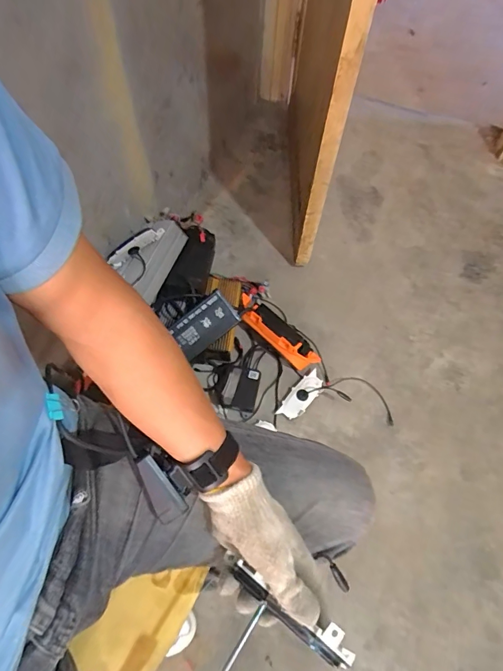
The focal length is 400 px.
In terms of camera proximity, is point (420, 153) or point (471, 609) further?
point (420, 153)

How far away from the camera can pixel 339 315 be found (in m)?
1.15

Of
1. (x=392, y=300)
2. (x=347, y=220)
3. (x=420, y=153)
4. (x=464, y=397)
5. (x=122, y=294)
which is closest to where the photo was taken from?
(x=122, y=294)

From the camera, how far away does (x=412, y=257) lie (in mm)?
1246

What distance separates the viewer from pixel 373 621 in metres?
0.78

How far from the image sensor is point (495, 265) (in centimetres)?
122.9

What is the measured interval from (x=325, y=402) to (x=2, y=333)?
846mm

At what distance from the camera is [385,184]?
4.532 feet

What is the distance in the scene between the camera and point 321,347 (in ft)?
3.58

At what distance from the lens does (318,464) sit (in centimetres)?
47.9

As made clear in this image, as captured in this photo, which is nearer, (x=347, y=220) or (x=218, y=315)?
(x=218, y=315)

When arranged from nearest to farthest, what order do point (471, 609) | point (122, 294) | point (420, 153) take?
point (122, 294) < point (471, 609) < point (420, 153)

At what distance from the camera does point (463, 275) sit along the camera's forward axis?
3.968 feet

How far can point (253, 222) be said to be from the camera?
1.37 m

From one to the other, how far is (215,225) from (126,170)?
43.6cm

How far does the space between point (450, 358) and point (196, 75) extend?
3.514ft

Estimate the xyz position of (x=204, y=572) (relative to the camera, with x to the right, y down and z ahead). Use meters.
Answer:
(-0.059, 0.301, 0.508)

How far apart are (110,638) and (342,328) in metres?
0.87

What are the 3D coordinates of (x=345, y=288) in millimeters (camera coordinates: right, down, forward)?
(278, -139, 1189)

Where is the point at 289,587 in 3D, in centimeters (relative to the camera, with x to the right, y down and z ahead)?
(3.5, 23.4, 37.1)

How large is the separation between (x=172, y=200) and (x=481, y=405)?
103.7 centimetres

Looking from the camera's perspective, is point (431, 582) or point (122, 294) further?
point (431, 582)

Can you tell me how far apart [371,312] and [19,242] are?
103.2 cm
